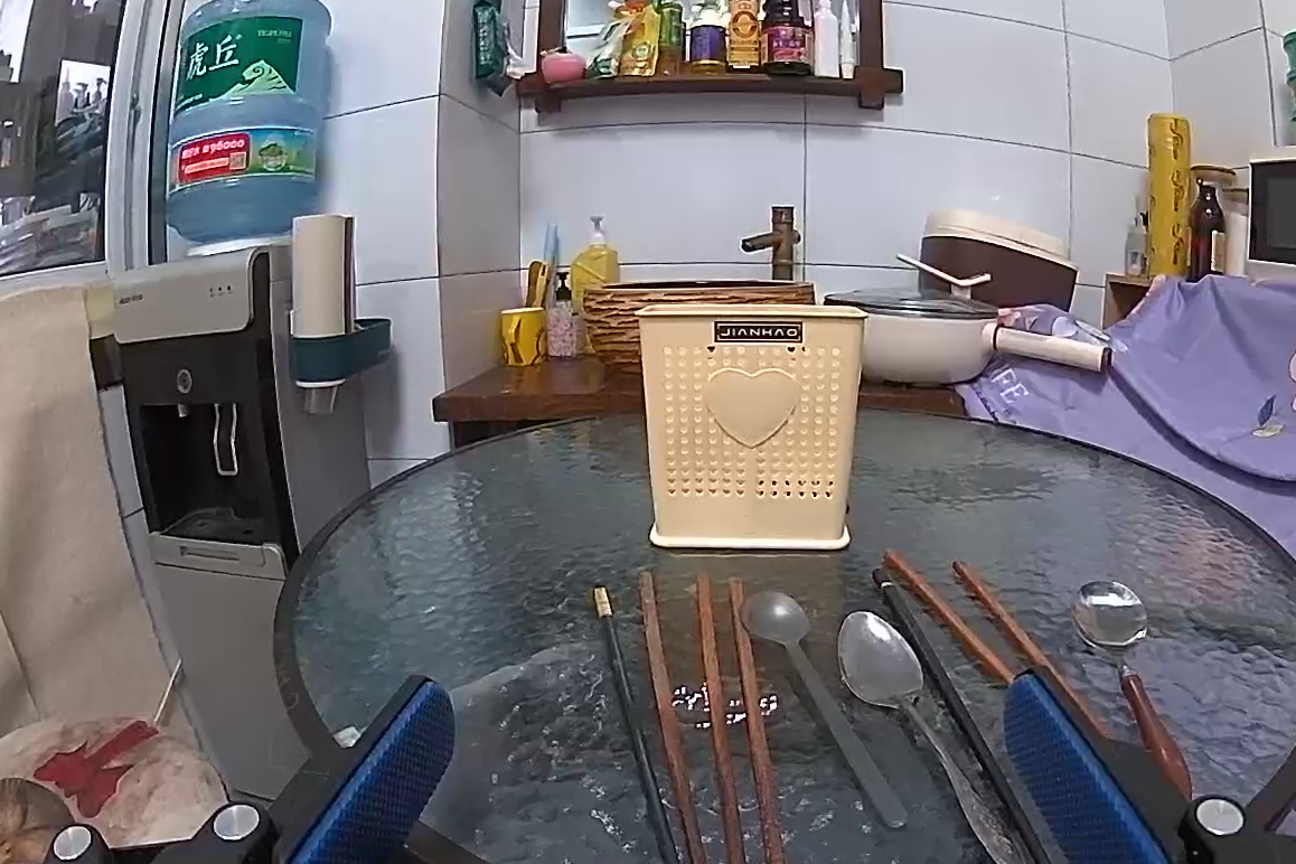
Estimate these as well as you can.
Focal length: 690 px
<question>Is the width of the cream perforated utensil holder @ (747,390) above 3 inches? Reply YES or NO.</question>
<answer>YES</answer>
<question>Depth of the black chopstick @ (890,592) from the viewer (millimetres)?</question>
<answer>385 millimetres</answer>
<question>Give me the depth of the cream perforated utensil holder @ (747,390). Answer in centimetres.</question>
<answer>42.1 centimetres</answer>
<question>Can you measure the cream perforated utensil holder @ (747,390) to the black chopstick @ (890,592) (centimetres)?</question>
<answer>14.9 centimetres</answer>
